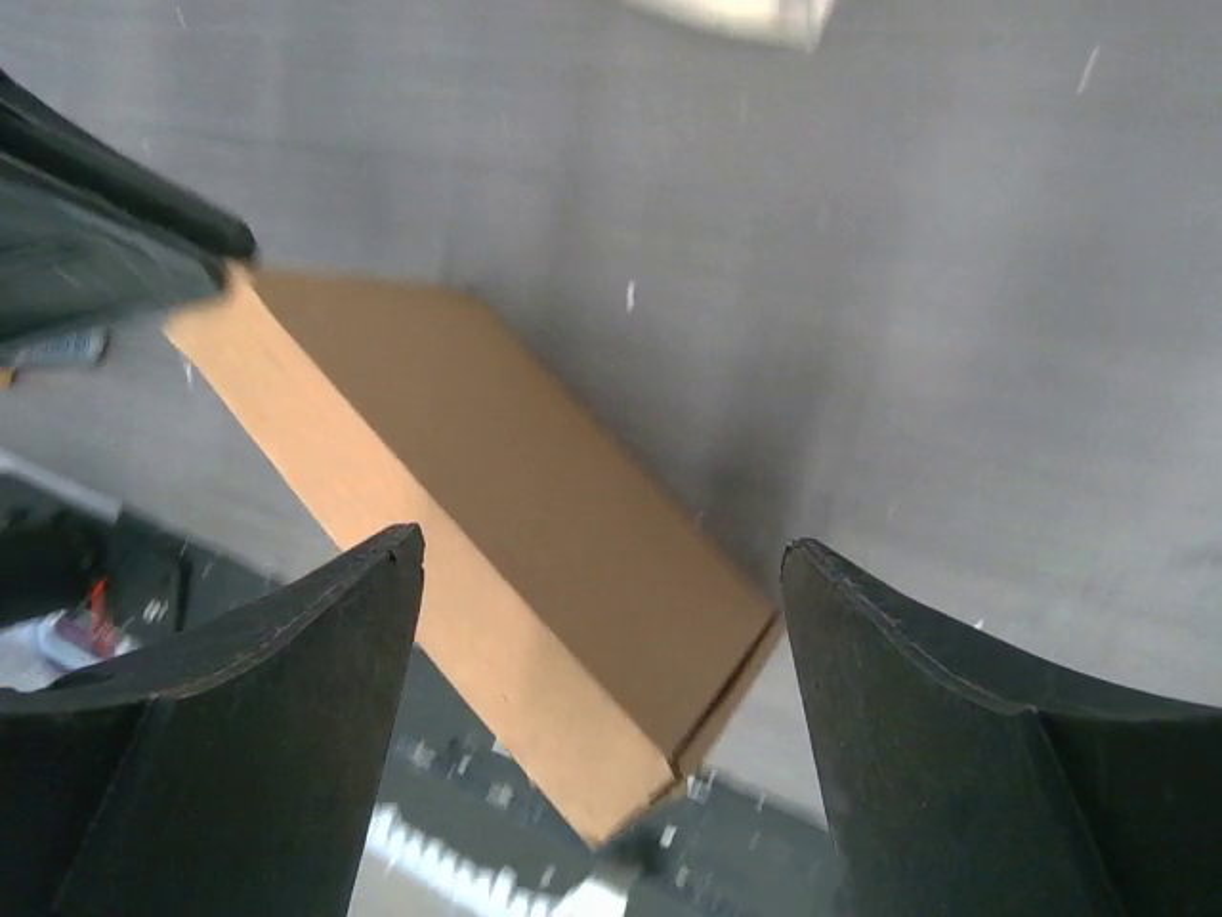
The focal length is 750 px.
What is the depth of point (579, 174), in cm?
31.8
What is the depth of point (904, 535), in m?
0.281
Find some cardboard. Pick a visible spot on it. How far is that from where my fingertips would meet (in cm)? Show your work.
Where the fingertips would meet: at (599, 548), depth ≈ 14.9 cm
Cardboard: at (600, 635), depth ≈ 20.7 cm
Ahead = object depth - fingertip depth = 20.7 - 14.9 = 5.8 cm
Right of the fingertips ≈ -0.1 cm
Down from the fingertips ≈ 3.1 cm
Straight-line distance = sqrt(ahead^2 + right^2 + down^2) = sqrt(5.8^2 + (-0.1)^2 + 3.1^2) = 6.6 cm
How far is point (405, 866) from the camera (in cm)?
40.3
